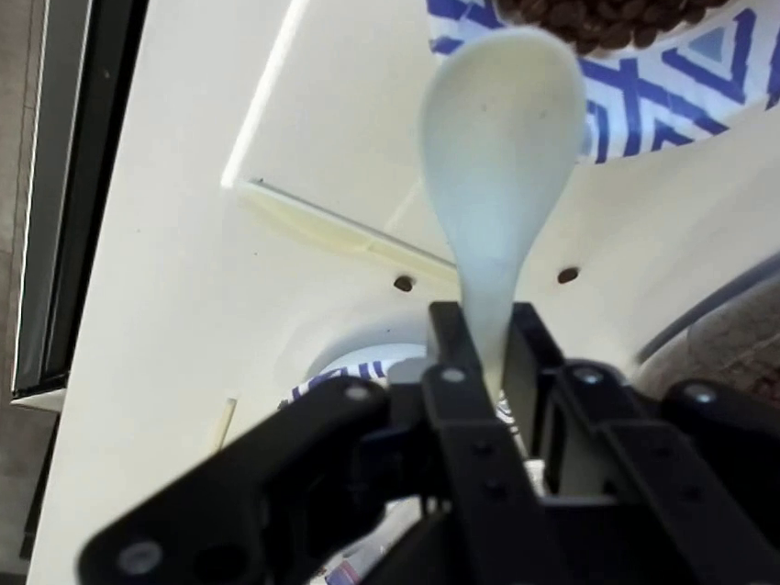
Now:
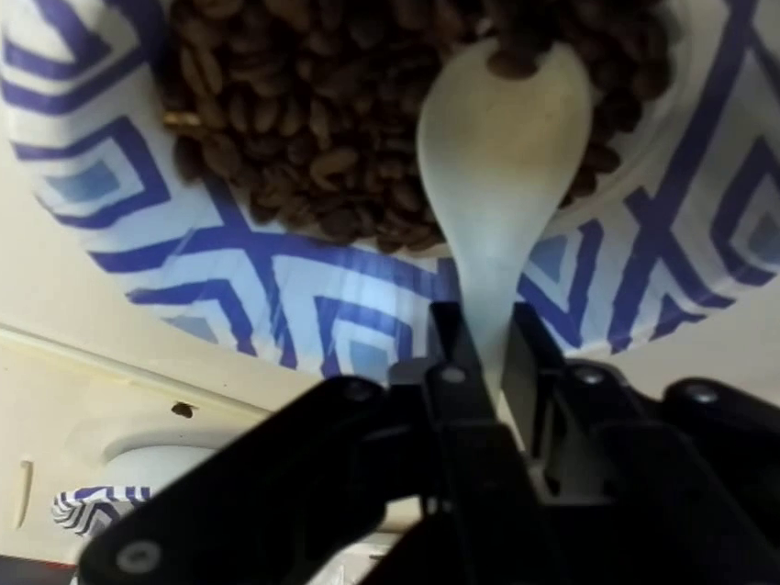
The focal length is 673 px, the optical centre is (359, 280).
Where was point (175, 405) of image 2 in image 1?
[397, 279]
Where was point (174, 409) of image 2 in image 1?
[396, 283]
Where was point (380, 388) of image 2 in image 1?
on the gripper
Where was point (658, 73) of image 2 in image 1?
out of view
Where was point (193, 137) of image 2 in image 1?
out of view
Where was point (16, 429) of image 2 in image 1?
[237, 347]
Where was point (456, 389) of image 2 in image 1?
on the gripper
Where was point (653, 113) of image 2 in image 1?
out of view
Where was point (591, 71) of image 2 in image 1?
out of view
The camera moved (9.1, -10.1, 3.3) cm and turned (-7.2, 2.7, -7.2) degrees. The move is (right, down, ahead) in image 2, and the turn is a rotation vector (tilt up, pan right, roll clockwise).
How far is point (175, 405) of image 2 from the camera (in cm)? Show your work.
Match in image 1: (397, 279)
Lens distortion: small
With the camera's turn undone = (397, 279) rotated by (7.2, -2.7, 7.2) degrees = (371, 197)
Shift in y = 197 - 405 = -208 px
Pixels from centre = 197 - 280 = -83 px
Depth = (focal length · move down - pixels from centre · move ahead) / shift = (673 · (-10.1) - (-83) · 3.3) / (-208) = (-6797.3 - (-273.9)) / (-208) = -6523.4 / (-208) = 31.4 cm
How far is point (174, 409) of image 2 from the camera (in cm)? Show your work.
Match in image 1: (396, 283)
Lens distortion: small
With the camera's turn undone = (396, 283) rotated by (7.2, -2.7, 7.2) degrees = (369, 201)
Shift in y = 201 - 409 = -208 px
Pixels from centre = 201 - 280 = -79 px
Depth = (focal length · move down - pixels from centre · move ahead) / shift = (673 · (-10.1) - (-79) · 3.3) / (-208) = (-6797.3 - (-260.7)) / (-208) = -6536.6 / (-208) = 31.4 cm
